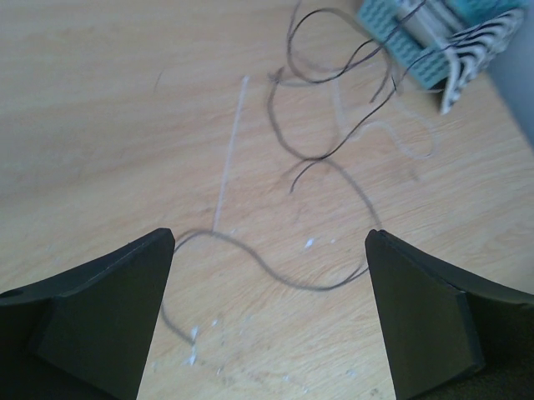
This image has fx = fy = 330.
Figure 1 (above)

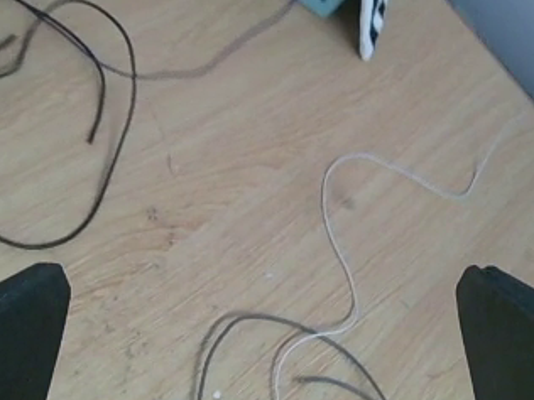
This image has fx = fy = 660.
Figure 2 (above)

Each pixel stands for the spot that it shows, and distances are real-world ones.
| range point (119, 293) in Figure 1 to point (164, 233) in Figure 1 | 4.4 cm |
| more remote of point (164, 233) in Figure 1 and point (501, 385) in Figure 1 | point (164, 233) in Figure 1 |
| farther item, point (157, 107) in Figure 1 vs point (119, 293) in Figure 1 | point (157, 107) in Figure 1 |
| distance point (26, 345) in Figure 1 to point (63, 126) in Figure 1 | 40.9 cm |
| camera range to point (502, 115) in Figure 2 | 67.8 cm |
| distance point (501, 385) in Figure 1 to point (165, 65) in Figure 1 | 49.5 cm |
